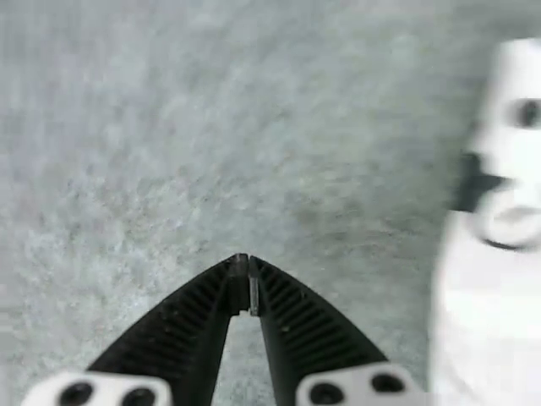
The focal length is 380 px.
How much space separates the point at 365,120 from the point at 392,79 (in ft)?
0.06

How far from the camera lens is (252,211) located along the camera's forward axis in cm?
15.2

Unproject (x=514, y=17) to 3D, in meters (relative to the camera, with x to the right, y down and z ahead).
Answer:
(0.091, -0.066, 0.138)

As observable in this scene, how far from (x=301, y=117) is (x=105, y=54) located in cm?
7.6

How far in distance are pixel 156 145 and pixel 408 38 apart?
10.1 cm

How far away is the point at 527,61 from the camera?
12.3 centimetres

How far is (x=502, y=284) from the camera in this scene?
136 millimetres

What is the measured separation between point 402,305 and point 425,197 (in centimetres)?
4.5

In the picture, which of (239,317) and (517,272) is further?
(239,317)

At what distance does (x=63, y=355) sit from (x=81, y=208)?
6.4 centimetres

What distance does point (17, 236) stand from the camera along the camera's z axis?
0.16 m

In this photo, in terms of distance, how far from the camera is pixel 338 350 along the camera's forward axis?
86 millimetres

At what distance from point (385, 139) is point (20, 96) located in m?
0.14

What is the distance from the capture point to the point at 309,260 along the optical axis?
0.510 feet

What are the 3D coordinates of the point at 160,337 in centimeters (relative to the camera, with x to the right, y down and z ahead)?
(-2.4, 3.2, 9.0)

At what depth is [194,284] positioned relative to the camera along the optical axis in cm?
11.1

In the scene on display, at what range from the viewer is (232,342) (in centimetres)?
16.0

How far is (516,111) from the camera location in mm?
124

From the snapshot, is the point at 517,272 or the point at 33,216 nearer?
the point at 517,272

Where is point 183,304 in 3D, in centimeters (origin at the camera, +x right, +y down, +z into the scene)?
(-2.1, 2.8, 10.3)
